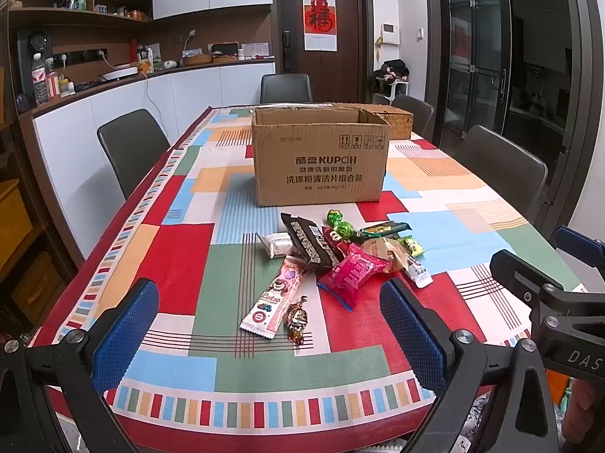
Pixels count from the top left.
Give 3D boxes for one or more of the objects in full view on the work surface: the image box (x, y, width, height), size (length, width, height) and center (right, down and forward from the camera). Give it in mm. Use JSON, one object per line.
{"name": "gold wrapped candy", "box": [286, 296, 22, 49], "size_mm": [48, 20, 16], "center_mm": [-4, 102, 274]}
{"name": "pink snack packet", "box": [318, 243, 73, 68], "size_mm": [64, 50, 40], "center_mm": [62, 58, 316]}

